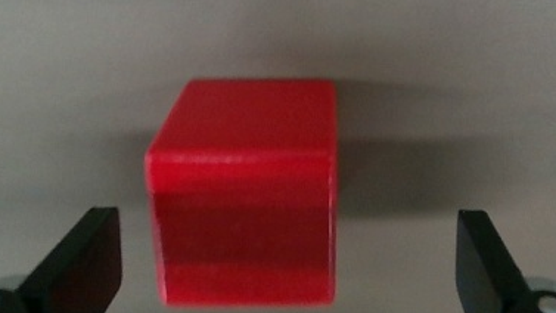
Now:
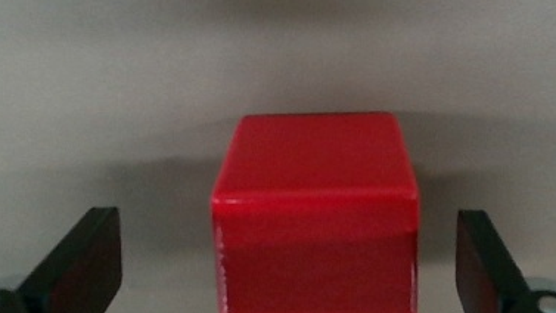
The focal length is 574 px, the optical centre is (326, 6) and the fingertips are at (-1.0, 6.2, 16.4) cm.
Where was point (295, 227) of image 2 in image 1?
[222, 183]
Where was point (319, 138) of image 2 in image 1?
[260, 100]
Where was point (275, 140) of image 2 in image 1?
[215, 103]
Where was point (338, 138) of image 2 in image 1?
[278, 100]
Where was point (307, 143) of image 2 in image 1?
[247, 106]
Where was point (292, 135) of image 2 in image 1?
[235, 97]
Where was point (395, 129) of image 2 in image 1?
[330, 95]
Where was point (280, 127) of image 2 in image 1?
[223, 91]
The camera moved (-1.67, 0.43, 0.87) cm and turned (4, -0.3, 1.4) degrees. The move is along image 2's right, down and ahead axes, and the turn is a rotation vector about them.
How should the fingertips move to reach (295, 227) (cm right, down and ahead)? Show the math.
Same point in image 1: (222, 183)
Lens distortion: small
Without the rotation = (222, 183) rotated by (-4, 0.3, -1.4) degrees = (228, 230)
Shift in x = 228 - 295 = -67 px
Pixels from centre = 228 - 326 = -98 px
Depth = (focal length * move right - pixels from centre * move ahead) / shift = (574 * (-1.67) - (-98) * 0.87) / (-67) = (-958.58 - (-85.26)) / (-67) = -873.32 / (-67) = 13.0 cm
Right of the camera = (x - centre x) * depth / focal length = (295 - 326) * 13.0 / 574 = -0.7 cm
Down from the camera = (y - centre y) * depth / focal length = (227 - 6) * 13.0 / 574 = 5.0 cm
From the fingertips = (right, down, depth) - fingertips = (-0.7, 5.0, 13.0) - (-1.0, 6.2, 16.4) = (0.3, -1.2, -3.4) cm
Is that point where the fingertips would close? maybe
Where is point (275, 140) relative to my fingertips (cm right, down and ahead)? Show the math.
Same point in image 1: (215, 103)
Lens distortion: small
Without the rotation = (215, 103) rotated by (-4, 0.3, -1.4) degrees = (219, 147)
Shift in x = 219 - 275 = -56 px
Pixels from centre = 219 - 326 = -107 px
Depth = (focal length * move right - pixels from centre * move ahead) / shift = (574 * (-1.67) - (-107) * 0.87) / (-56) = (-958.58 - (-93.09)) / (-56) = -865.49 / (-56) = 15.5 cm
Right of the camera = (x - centre x) * depth / focal length = (275 - 326) * 15.5 / 574 = -1.4 cm
Down from the camera = (y - centre y) * depth / focal length = (140 - 6) * 15.5 / 574 = 3.6 cm
From the fingertips = (right, down, depth) - fingertips = (-1.4, 3.6, 15.5) - (-1.0, 6.2, 16.4) = (-0.4, -2.6, -0.9) cm
Is that point where the fingertips would close? no
